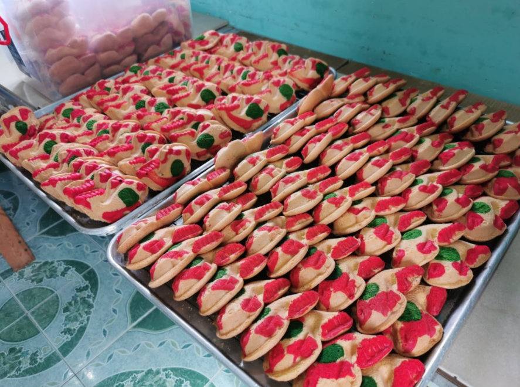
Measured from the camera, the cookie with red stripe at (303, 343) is 0.493 m away.
